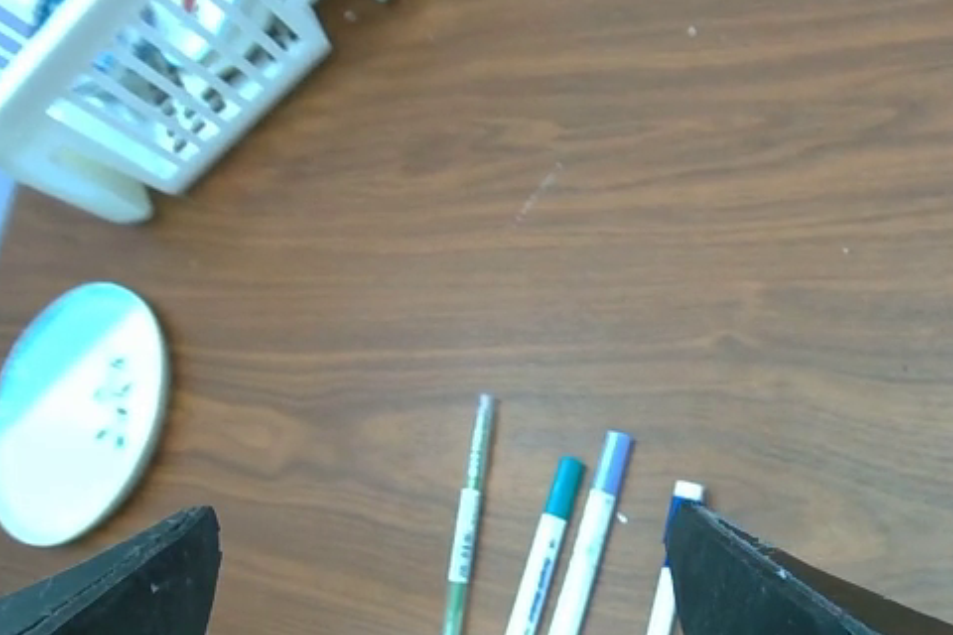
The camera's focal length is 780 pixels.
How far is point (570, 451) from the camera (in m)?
0.400
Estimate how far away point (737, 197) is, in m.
0.389
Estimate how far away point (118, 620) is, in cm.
10.3
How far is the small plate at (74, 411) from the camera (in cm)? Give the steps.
Actual span ≈ 20.8 cm
Edge pixels: (33, 544), (120, 285)
Span in pixels = √((120 − 33)² + (544 − 285)²) = 273 px
Depth = focal length × actual span / span in pixels = 780 × 20.8 / 273 = 59.4 cm
